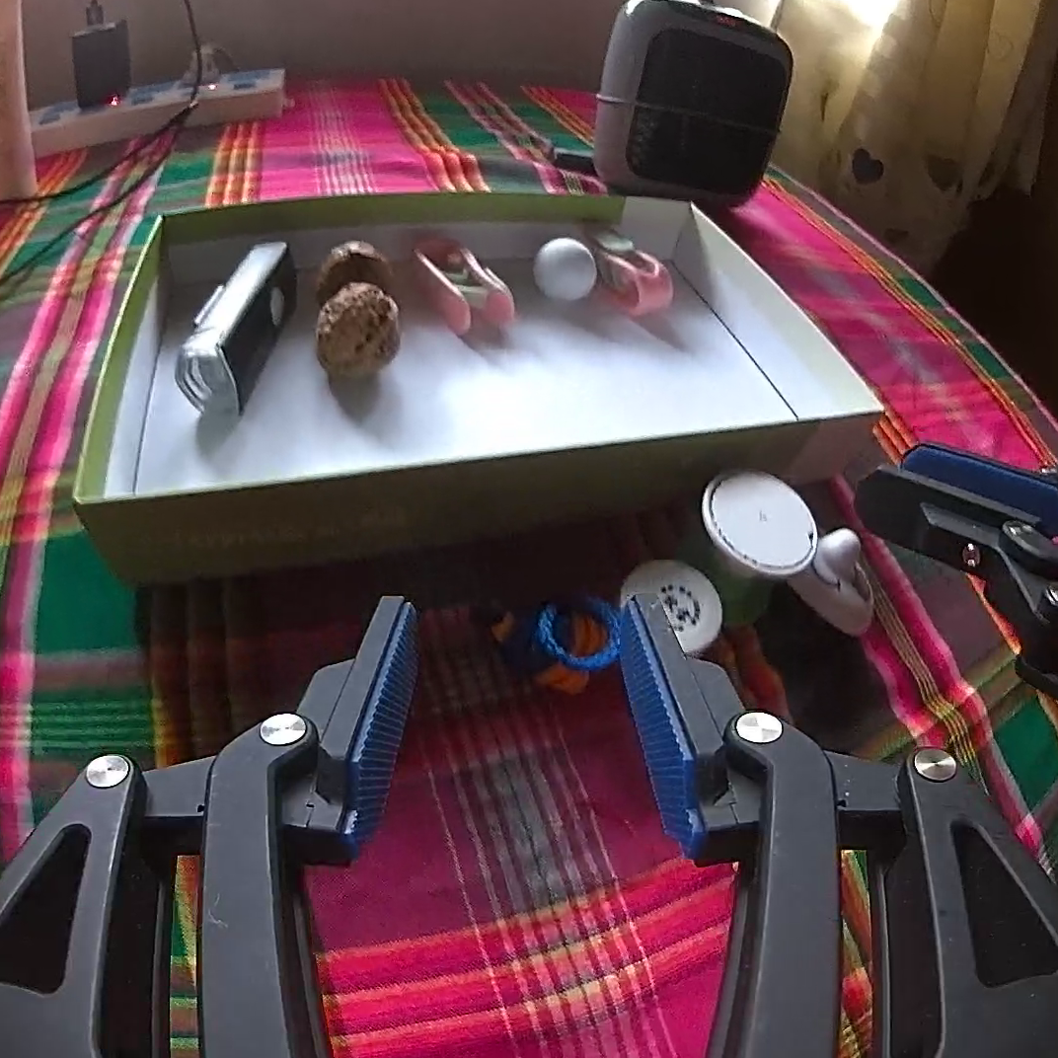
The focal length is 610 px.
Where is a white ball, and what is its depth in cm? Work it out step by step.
Location: (565, 264)
Endpoints: (534, 268), (595, 268)
Size in pixels = 595 − 534 = 61 px
Physical size ≈ 2.5 cm
Distance = focal length × physical size ÷ size in pixels = 610 × 2.5 ÷ 61 = 25.0 cm
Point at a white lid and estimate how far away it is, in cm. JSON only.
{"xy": [756, 518], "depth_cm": 14.8}
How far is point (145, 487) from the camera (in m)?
0.154
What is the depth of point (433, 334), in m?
0.222
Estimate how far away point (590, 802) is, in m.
0.123
